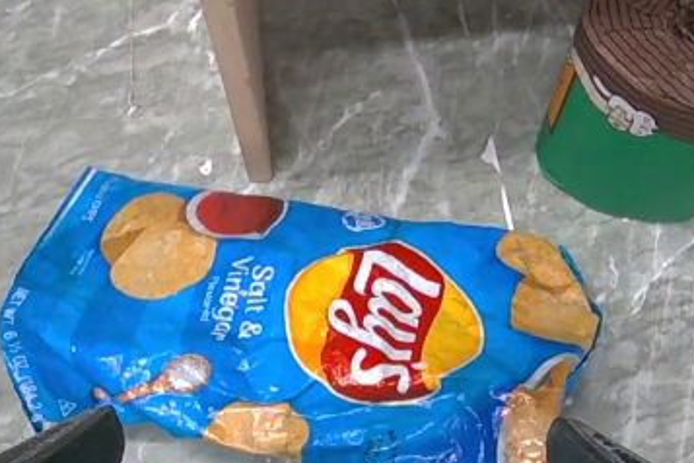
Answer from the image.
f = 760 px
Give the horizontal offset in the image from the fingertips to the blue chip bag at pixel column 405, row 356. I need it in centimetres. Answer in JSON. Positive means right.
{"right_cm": 2.4}

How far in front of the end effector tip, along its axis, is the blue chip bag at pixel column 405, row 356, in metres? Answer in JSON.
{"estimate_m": 0.138}

